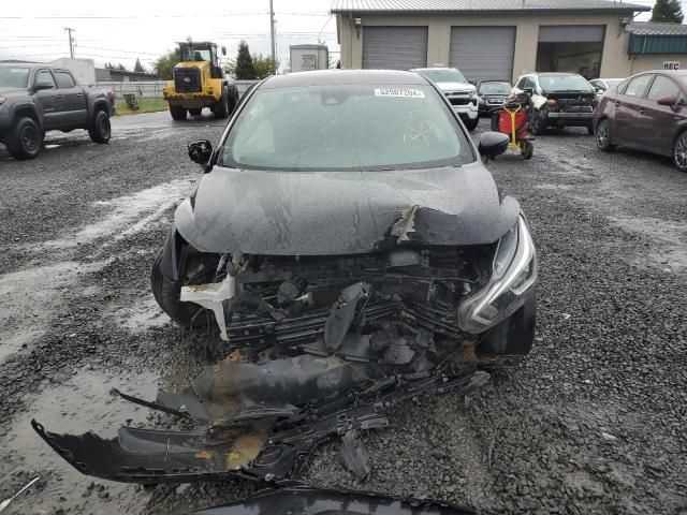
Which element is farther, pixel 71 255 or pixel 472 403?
pixel 71 255

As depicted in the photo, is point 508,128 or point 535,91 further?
point 535,91

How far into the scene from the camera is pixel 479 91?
66.7ft

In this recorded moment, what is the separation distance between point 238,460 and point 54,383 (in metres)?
1.46

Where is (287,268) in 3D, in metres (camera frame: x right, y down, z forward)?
(-0.25, 0.05, 2.43)

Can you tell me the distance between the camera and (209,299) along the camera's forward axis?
246 centimetres

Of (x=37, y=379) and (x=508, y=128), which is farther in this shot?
(x=508, y=128)

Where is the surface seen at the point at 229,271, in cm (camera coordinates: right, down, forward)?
(-52, 7, 246)

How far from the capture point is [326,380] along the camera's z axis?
2.29m

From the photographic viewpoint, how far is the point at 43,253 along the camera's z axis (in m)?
5.05

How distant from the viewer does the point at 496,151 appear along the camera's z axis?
3730 millimetres

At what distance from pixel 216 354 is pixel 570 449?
1.90 m

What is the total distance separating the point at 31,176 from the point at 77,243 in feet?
15.1

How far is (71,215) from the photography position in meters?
6.46

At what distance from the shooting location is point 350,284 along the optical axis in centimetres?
239

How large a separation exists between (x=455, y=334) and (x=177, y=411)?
1.27 meters

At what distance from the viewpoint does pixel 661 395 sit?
272 cm

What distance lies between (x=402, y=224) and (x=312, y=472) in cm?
110

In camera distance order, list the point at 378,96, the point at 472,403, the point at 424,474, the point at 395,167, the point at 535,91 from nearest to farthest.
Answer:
the point at 424,474 < the point at 472,403 < the point at 395,167 < the point at 378,96 < the point at 535,91

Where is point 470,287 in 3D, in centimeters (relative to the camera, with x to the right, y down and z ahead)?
(57, 13, 243)

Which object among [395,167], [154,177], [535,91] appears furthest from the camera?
[535,91]

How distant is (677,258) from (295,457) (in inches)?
166

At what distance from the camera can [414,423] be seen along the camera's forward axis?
249cm
